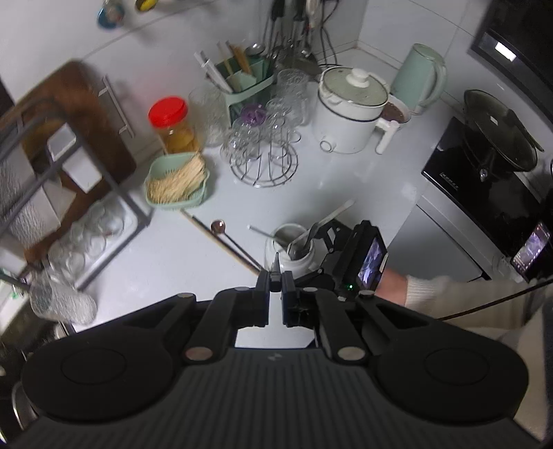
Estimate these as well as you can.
front-most of the green basket at pixel 176,180, the white bench at pixel 345,186 = green basket
the pale green kettle at pixel 419,76 depth (meters) = 0.66
the red-lidded jar at pixel 171,124 distance from viewpoint (meters) = 0.51
measured depth of the spot at 105,307 (meters) = 0.46
the spot at 451,48 depth (from camera) (meters) = 0.69
the white cooker at pixel 349,110 depth from viewpoint (meters) = 0.54
depth of the spot at 96,29 (meters) = 0.29
